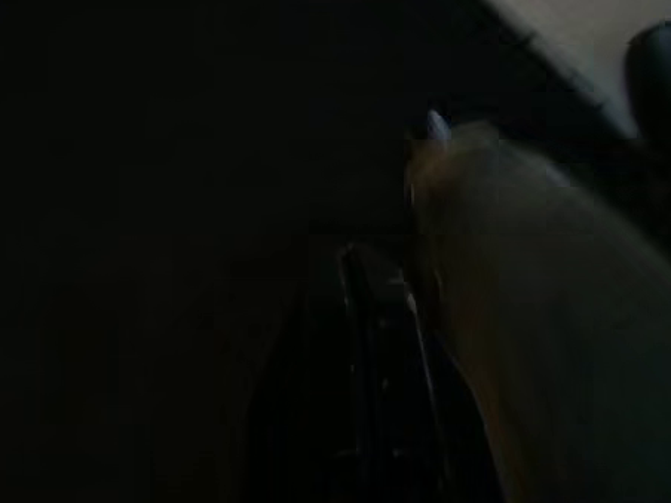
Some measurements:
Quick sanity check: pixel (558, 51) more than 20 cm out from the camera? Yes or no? Yes
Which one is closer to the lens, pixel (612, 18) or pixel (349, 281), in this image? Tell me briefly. pixel (349, 281)
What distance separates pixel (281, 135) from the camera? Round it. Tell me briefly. Somewhere near 57 cm.
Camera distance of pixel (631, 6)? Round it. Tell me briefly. I'd estimate 57 cm.
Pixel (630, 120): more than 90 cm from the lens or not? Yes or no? No
